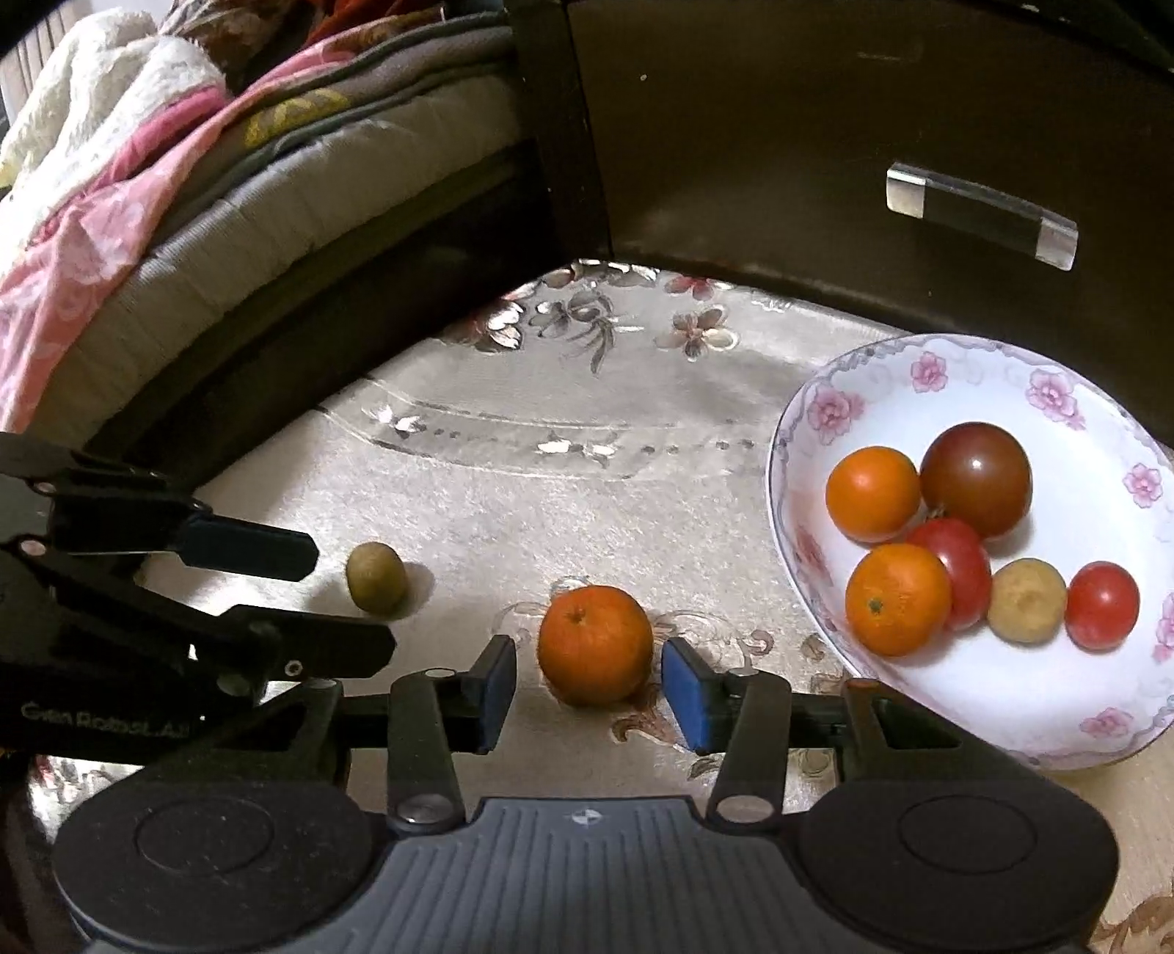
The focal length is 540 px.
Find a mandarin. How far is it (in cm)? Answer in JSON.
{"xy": [594, 644], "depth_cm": 14.8}
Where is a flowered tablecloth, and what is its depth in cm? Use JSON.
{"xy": [513, 514], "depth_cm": 21.9}
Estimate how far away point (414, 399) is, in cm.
27.4
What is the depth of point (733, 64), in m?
0.187
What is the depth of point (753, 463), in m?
0.211
